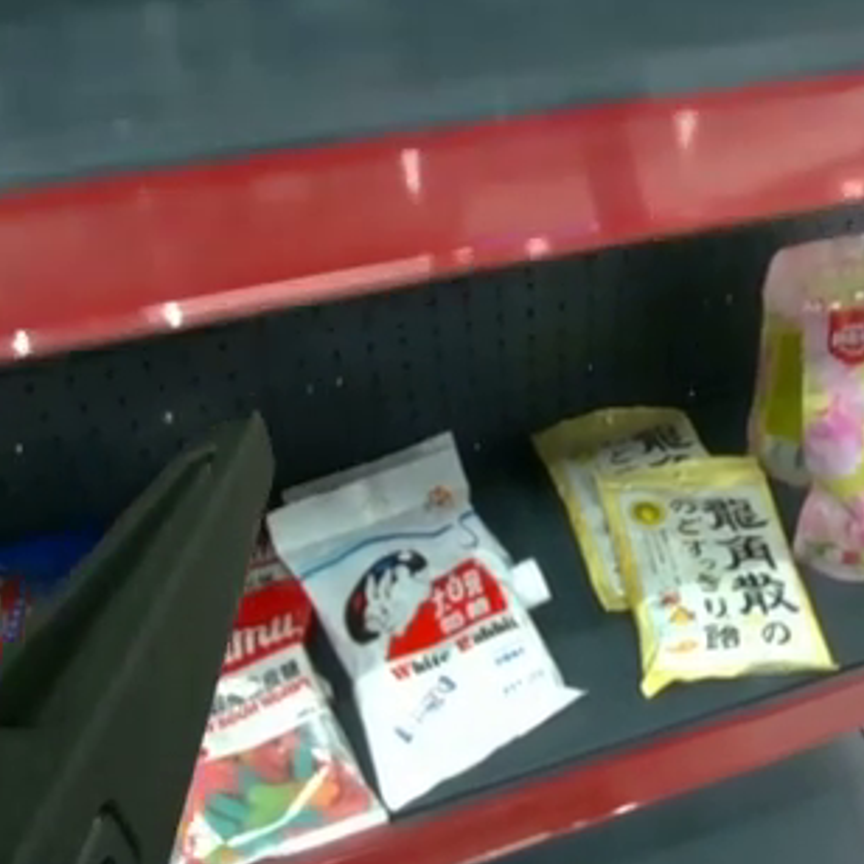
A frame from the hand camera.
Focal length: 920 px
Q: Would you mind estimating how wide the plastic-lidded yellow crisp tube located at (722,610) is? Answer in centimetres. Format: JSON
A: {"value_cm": 12.3}
